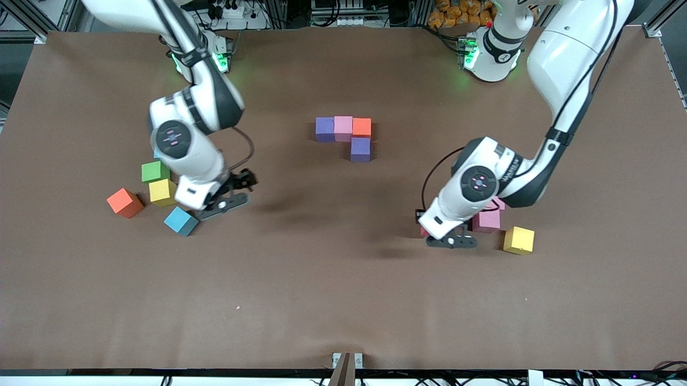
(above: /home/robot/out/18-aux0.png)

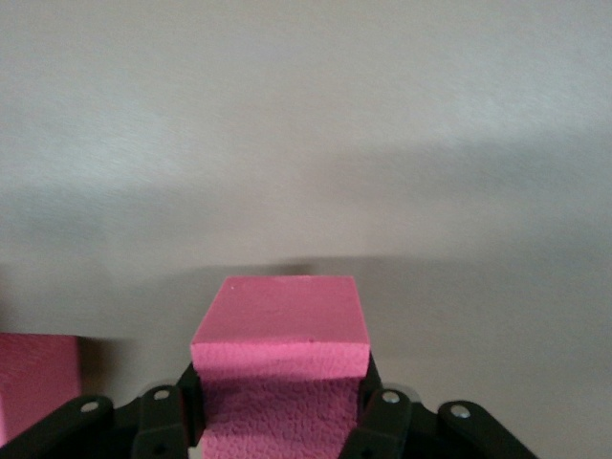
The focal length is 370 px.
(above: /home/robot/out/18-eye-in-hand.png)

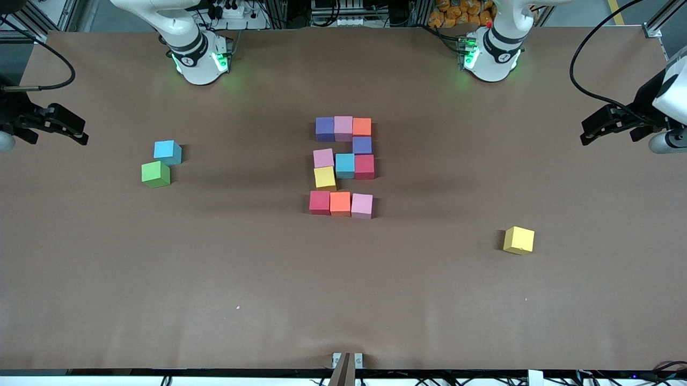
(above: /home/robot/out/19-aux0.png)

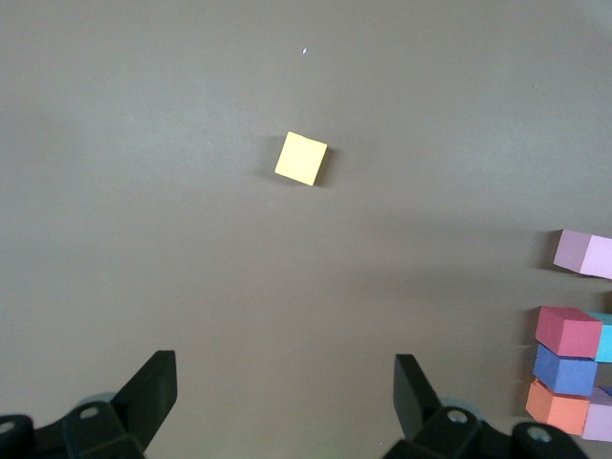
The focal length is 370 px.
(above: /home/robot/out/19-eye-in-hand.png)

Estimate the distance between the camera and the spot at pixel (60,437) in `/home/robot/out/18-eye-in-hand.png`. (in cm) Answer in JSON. {"estimate_cm": 9.3}
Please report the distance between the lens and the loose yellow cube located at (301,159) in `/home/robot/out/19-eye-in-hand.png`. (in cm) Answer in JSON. {"estimate_cm": 53.7}
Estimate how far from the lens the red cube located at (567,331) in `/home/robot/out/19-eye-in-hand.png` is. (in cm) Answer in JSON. {"estimate_cm": 57.2}
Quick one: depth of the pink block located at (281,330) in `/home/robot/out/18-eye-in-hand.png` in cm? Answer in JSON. {"estimate_cm": 12.9}
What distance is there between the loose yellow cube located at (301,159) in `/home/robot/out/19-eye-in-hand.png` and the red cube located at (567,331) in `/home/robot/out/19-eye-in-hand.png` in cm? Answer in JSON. {"estimate_cm": 49.0}
